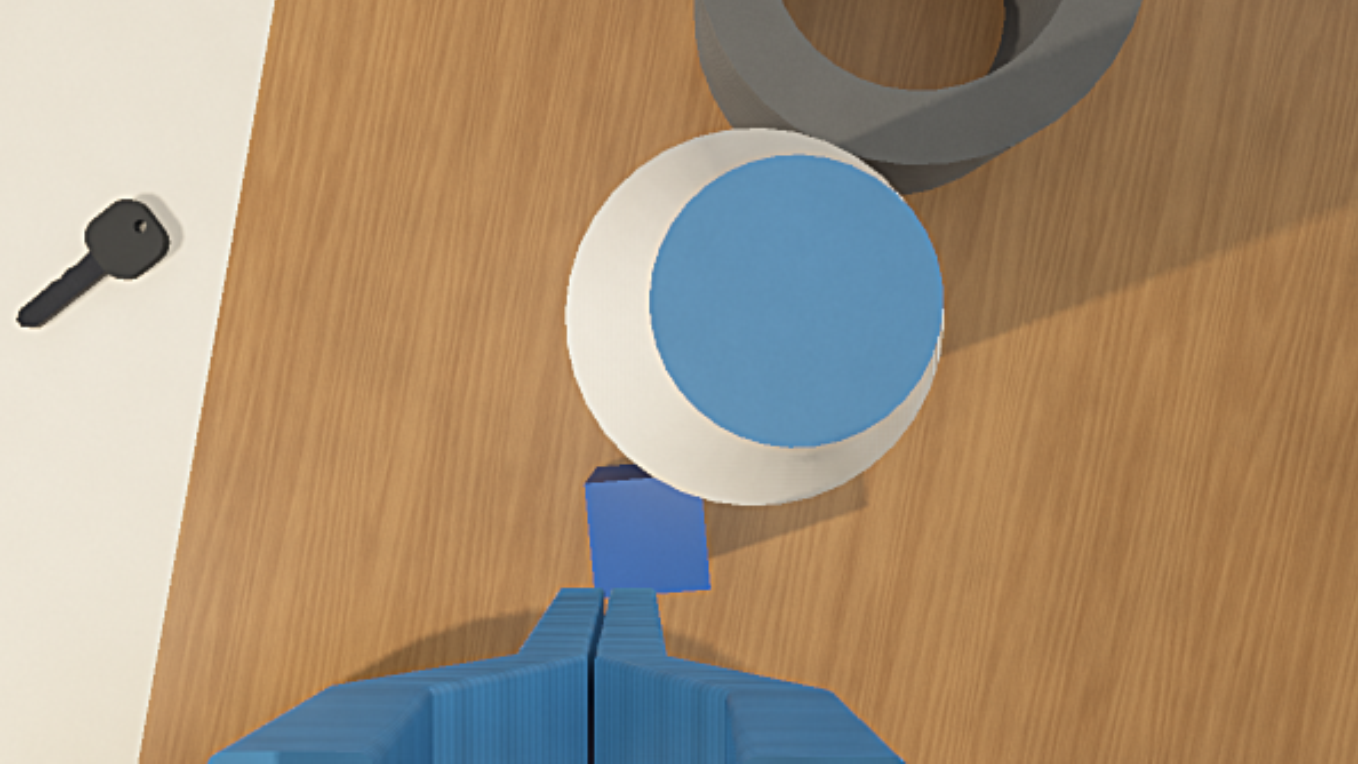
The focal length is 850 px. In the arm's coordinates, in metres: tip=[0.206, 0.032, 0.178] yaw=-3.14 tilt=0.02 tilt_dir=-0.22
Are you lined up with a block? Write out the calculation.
Block: at (645, 531)
Where the gripper would land: (639, 524)
Error right in the image ≈ 0.002 m
Error up in the image ≈ -0.002 m
Image right, in the arm's axes = (cos(yaw), sin(yaw)) = (cos(-3.14), sin(-3.14)) = (-1.000, -0.002)
Image up, in the arm's axes = (-sin(yaw), cos(yaw)) = (0.002, -1.000)
Move = error right * image right + error up * image up = 0.002 * (-1.000, -0.002) + (-0.002) * (0.002, -1.000) = (-0.002, 0.002) m
Goal = tip + move = (0.206, 0.032) + (-0.002, 0.002) = (0.204, 0.034) m
Distance to move = sqrt((-0.002)^2 + 0.002^2) = 0.003 m
Lined up (within 0.02 m)? 0.003 < 0.02, so yes
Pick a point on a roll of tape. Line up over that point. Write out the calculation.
Roll of tape: at (920, 126)
Where the gripper would land: (639, 524)
Error right in the image ≈ 0.071 m
Error up in the image ≈ 0.104 m
Image right, in the arm's axes = (cos(yaw), sin(yaw)) = (cos(-3.14), sin(-3.14)) = (-1.000, -0.002)
Image up, in the arm's axes = (-sin(yaw), cos(yaw)) = (0.002, -1.000)
Move = error right * image right + error up * image up = 0.071 * (-1.000, -0.002) + 0.104 * (0.002, -1.000) = (-0.071, -0.104) m
Goal = tip + move = (0.206, 0.032) + (-0.071, -0.104) = (0.135, -0.072) m
Distance to move = sqrt((-0.071)^2 + (-0.104)^2) = 0.126 m
Lined up already (within 0.02 m)? 0.126 >= 0.02, so no
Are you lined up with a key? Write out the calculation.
Key: at (106, 257)
Where the gripper would land: (639, 524)
Error right in the image ≈ -0.169 m
Error up in the image ≈ 0.076 m
Image right, in the arm's axes = (cos(yaw), sin(yaw)) = (cos(-3.14), sin(-3.14)) = (-1.000, -0.002)
Image up, in the arm's axes = (-sin(yaw), cos(yaw)) = (0.002, -1.000)
Move = error right * image right + error up * image up = -0.169 * (-1.000, -0.002) + 0.076 * (0.002, -1.000) = (0.169, -0.076) m
Goal = tip + move = (0.206, 0.032) + (0.169, -0.076) = (0.375, -0.044) m
Distance to move = sqrt(0.169^2 + (-0.076)^2) = 0.185 m
Lined up (within 0.02 m)? 0.185 >= 0.02, so no
